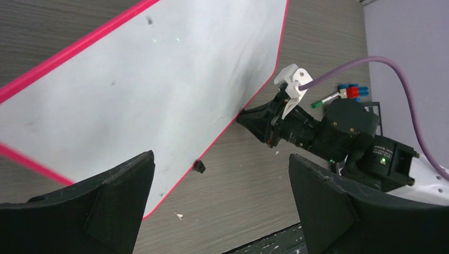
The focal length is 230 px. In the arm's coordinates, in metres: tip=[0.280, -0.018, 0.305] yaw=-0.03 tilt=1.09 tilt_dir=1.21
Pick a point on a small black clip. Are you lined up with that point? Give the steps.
Small black clip: at (198, 168)
Where the gripper would land, going straight down: (133, 156)
Gap right in the picture ≈ 0.116 m
Gap up in the picture ≈ -0.022 m
Picture right, in the arm's axes = (cos(yaw), sin(yaw)) = (cos(-0.03), sin(-0.03)) = (1.000, -0.030)
Picture up, in the arm's axes = (-sin(yaw), cos(yaw)) = (0.030, 1.000)
Move = gap right × picture right + gap up × picture up = 0.116 × (1.000, -0.030) + (-0.022) × (0.030, 1.000) = (0.115, -0.025) m
Target = tip + move = (0.280, -0.018) + (0.115, -0.025) = (0.395, -0.043) m
Length of the move = √(0.115² + (-0.025)²) = 0.118 m
Lined up (within 0.02 m)? 0.118 ≥ 0.02, so no
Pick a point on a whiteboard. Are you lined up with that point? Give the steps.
Whiteboard: at (150, 92)
Where the gripper would land, going straight down: (133, 156)
Gap right in the picture ≈ -0.022 m, ignoring height (the point only appears right of the landing spot because of the viewpoint)
Gap up in the picture ≈ 0.064 m
Picture right, in the arm's axes = (cos(yaw), sin(yaw)) = (cos(-0.03), sin(-0.03)) = (1.000, -0.030)
Picture up, in the arm's axes = (-sin(yaw), cos(yaw)) = (0.030, 1.000)
Move = gap right × picture right + gap up × picture up = -0.022 × (1.000, -0.030) + 0.064 × (0.030, 1.000) = (-0.020, 0.065) m
Target = tip + move = (0.280, -0.018) + (-0.020, 0.065) = (0.260, 0.047) m
Length of the move = √((-0.020)² + 0.065²) = 0.068 m
Lined up (within 0.02 m)? 0.068 ≥ 0.02, so no
